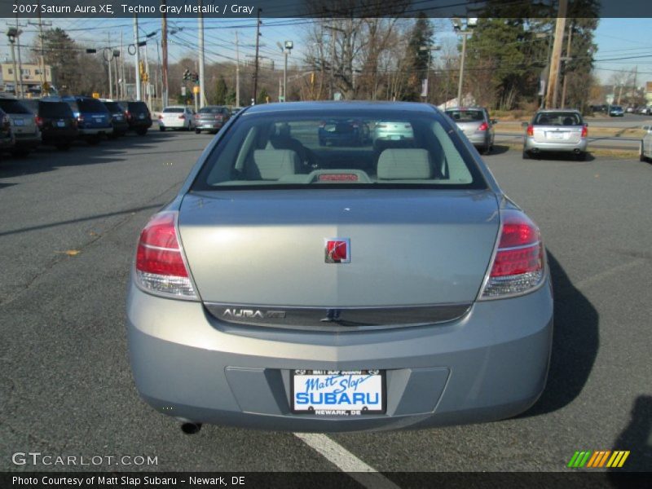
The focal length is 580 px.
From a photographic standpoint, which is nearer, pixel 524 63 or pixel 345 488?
pixel 345 488

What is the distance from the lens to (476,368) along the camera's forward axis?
224cm

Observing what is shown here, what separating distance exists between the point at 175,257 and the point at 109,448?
103cm

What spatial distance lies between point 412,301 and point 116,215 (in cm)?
712

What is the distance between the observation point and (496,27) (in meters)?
75.8

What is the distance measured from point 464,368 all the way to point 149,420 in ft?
5.41

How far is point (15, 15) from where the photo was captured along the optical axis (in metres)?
59.5

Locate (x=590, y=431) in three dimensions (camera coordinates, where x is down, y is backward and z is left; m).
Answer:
(0.92, -2.87, -1.30)

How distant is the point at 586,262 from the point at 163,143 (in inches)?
869

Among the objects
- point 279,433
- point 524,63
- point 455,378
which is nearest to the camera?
point 455,378

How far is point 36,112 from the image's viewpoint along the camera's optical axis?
62.6 ft

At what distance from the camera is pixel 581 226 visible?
800 cm

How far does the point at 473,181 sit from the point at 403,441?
1.32 metres

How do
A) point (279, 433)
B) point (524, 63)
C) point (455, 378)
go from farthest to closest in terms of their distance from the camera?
point (524, 63), point (279, 433), point (455, 378)

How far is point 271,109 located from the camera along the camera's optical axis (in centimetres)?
361

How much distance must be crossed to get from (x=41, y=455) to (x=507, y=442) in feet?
7.08

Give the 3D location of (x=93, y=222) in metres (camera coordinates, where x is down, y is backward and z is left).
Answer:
(-0.31, -7.95, 3.18)

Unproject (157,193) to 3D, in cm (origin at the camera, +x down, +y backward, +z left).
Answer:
(-95, -1079, 312)

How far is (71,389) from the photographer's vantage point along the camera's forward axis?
3232 mm

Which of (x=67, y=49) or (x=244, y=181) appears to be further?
(x=67, y=49)

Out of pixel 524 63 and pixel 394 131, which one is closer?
pixel 394 131

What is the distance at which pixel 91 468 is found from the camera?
2561 mm

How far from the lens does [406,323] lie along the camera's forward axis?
2252 millimetres
